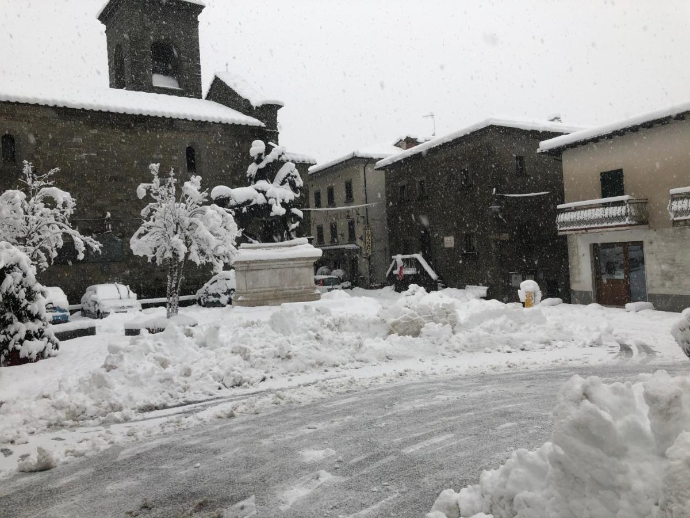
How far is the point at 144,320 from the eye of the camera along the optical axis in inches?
477

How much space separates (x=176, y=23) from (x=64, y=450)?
30173 millimetres

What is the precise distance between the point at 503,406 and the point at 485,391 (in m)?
0.87

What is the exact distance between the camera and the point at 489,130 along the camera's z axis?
80.2 ft

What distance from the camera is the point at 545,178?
26.2 m

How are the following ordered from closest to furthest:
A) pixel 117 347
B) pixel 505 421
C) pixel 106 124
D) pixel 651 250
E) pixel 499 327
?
pixel 505 421 → pixel 117 347 → pixel 499 327 → pixel 651 250 → pixel 106 124

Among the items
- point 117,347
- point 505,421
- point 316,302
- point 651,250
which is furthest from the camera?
point 651,250

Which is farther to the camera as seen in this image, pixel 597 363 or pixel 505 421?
pixel 597 363

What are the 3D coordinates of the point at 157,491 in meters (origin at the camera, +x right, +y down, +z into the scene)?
(-1.44, 1.78, 4.02)

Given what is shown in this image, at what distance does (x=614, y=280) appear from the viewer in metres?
19.8

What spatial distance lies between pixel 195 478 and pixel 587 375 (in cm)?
587

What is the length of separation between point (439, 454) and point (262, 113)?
26.2 metres

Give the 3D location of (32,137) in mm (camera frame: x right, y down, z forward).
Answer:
(-13094, -5072, 22016)

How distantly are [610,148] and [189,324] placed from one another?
16.6 meters

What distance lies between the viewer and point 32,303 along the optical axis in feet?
31.3

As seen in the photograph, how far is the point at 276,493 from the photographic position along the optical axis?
388cm

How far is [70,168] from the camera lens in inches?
899

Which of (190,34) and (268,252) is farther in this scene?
(190,34)

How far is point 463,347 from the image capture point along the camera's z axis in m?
9.93

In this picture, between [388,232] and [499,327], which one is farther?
[388,232]

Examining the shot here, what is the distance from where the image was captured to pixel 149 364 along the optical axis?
7648 millimetres

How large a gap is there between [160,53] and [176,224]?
20.2 metres

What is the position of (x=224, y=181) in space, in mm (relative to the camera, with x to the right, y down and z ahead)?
(-6108, -3950, 26641)
